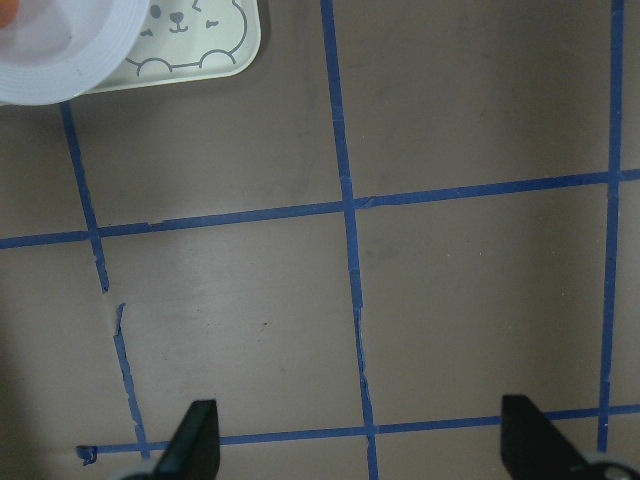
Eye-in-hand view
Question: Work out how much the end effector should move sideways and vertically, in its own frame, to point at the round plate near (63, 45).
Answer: Left: 9.3 inches, then up: 8.0 inches.

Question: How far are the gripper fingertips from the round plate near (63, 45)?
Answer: 15.9 inches.

